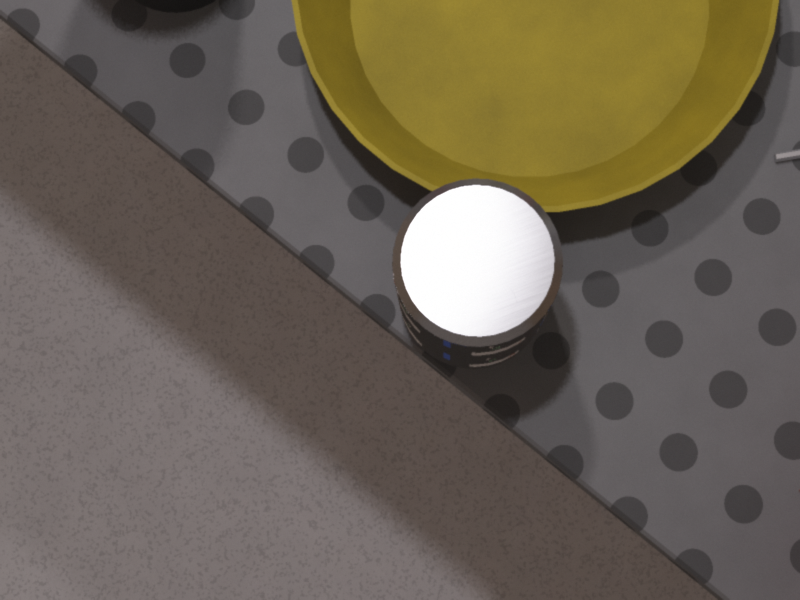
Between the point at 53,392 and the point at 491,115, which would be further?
the point at 53,392

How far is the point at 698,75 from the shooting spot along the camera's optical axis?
2.390ft

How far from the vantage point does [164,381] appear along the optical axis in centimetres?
155.9

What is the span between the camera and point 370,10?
0.74m

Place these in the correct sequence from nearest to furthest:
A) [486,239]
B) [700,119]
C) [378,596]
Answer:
[486,239], [700,119], [378,596]

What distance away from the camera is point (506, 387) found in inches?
28.21

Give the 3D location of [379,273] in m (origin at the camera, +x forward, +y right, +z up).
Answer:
(0.727, -0.010, 0.013)

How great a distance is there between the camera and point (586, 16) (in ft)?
2.42

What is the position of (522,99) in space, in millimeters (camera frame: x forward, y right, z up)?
(733, 63, 103)

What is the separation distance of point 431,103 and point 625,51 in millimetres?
103

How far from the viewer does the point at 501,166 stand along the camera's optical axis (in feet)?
2.39

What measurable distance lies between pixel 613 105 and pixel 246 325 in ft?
2.91

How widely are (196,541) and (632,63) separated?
948 mm

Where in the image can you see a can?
(476, 271)

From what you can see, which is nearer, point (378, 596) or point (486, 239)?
point (486, 239)

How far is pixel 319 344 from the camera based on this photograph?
1.56 meters

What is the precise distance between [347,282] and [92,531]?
0.91m

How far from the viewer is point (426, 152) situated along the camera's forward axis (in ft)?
2.37
